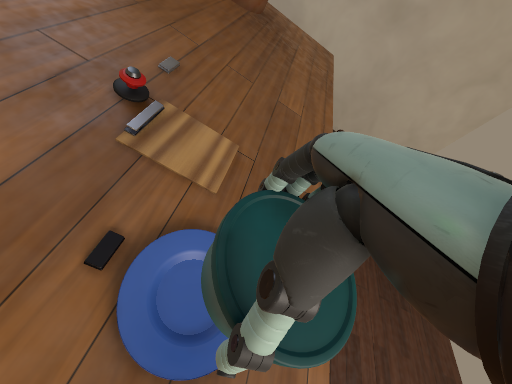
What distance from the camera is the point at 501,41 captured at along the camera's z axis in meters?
2.11

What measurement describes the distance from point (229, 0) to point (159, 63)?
2.530ft

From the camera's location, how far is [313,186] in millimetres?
608

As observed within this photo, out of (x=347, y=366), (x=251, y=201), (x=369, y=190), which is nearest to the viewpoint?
(x=369, y=190)

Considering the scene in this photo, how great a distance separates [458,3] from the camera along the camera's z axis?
2.00 metres

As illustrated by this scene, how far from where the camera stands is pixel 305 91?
92.2 centimetres

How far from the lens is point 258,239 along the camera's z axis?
0.15 meters

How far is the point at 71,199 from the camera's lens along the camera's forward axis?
31.3cm

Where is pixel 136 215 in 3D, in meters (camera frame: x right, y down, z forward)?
(-0.185, 0.036, 0.344)

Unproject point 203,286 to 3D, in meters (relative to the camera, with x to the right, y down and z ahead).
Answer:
(-0.038, 0.068, 0.159)

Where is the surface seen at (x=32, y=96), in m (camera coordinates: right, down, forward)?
(-0.363, -0.155, 0.361)

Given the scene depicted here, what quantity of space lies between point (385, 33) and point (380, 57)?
21.9 cm

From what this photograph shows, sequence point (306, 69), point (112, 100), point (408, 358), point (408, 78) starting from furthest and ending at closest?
point (408, 78), point (408, 358), point (306, 69), point (112, 100)

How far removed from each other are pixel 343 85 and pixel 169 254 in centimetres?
300.9

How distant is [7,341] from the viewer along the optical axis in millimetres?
222

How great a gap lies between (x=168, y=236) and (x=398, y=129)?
3408mm

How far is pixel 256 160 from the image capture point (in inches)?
21.58

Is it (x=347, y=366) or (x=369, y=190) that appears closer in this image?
(x=369, y=190)

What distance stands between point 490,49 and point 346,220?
11.121 feet

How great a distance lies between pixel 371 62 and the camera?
247.5 centimetres

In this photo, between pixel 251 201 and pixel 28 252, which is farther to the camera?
pixel 28 252

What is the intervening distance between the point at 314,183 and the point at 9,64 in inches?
21.10
